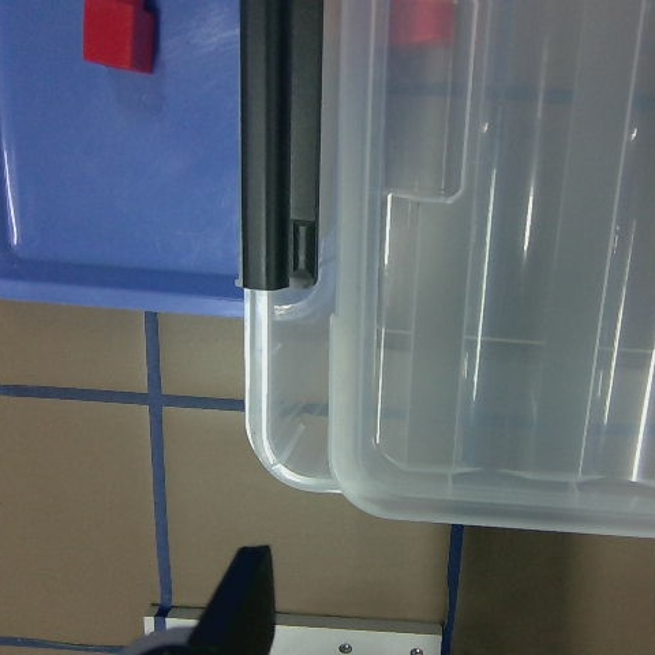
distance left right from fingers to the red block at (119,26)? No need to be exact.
20 cm left
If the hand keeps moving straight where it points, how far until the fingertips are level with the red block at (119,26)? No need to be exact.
~26 cm
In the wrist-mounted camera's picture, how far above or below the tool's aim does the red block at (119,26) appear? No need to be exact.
22 cm up
